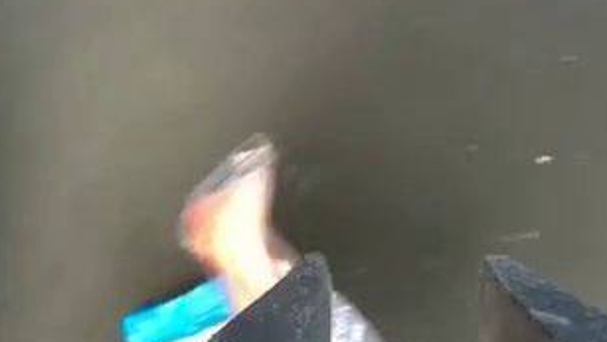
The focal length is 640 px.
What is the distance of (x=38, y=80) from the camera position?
17.7cm

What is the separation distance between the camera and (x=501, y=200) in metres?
0.184

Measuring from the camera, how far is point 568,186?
185mm

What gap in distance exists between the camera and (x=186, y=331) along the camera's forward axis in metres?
0.176

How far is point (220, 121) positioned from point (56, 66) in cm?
4.7

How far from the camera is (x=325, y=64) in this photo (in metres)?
0.180

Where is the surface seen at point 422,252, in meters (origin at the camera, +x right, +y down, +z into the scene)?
(0.034, 0.023, 0.183)

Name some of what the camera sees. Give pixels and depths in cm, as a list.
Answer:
- small wrapped sweet (232, 220): 18.0 cm

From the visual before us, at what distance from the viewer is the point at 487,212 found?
18.4 centimetres

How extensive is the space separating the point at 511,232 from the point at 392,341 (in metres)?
0.047

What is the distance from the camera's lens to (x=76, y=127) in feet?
0.583

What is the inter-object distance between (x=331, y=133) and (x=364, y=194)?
2.0 cm

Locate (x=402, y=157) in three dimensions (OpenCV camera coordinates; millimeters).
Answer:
(28, -4, 182)

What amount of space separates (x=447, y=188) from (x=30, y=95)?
11.9 cm

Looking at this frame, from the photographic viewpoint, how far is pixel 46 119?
0.177m
